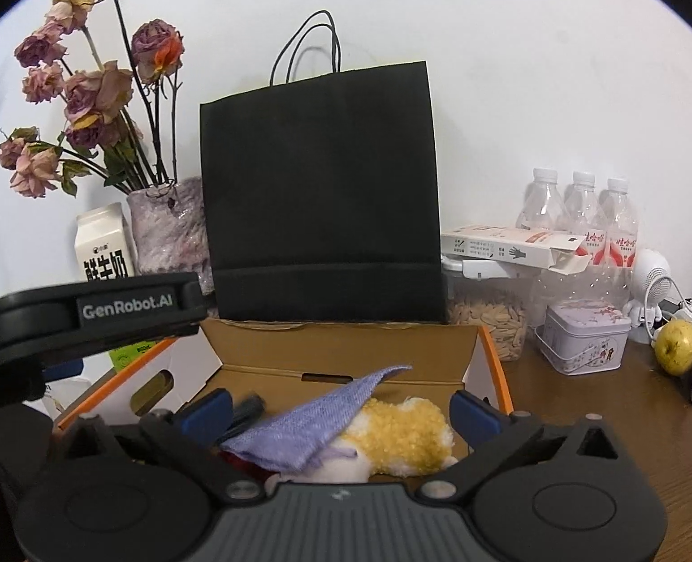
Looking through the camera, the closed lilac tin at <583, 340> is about 11.6 in away.
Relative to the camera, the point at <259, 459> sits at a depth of 7.4 in.
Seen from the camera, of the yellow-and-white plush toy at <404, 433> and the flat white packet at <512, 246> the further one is the flat white packet.
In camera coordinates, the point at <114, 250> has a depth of 13.5 in.
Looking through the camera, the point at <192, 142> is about 17.0 in away.
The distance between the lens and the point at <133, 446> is 2.7 in.
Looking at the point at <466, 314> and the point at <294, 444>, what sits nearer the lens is the point at <294, 444>.
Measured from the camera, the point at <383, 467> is 7.8 in away.
